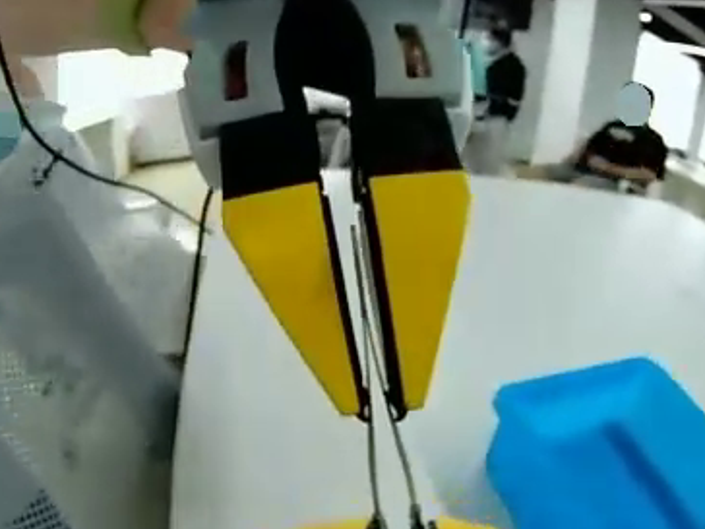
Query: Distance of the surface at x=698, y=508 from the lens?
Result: 13.6 cm.
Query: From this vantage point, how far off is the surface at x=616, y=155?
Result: 187.1 cm.
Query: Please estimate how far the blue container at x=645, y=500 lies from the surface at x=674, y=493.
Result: 2.1 cm.
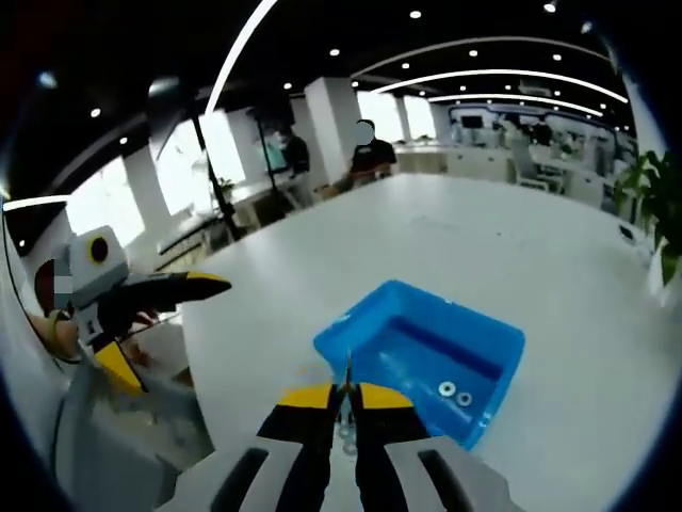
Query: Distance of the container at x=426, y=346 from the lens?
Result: 23.0 cm.
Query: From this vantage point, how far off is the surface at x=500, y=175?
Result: 182.6 cm.
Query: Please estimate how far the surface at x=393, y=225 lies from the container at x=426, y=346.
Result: 36.3 cm.
